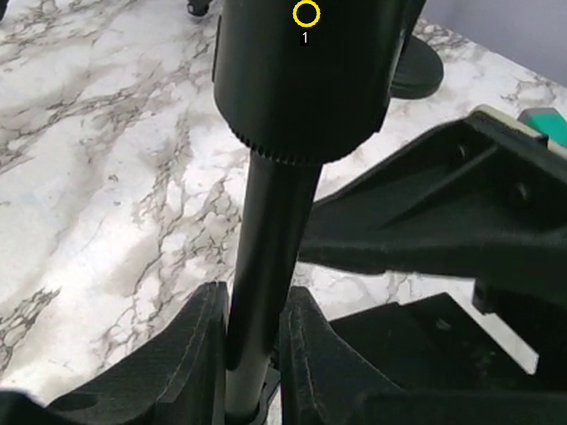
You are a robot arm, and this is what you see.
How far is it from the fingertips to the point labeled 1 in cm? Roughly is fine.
10cm
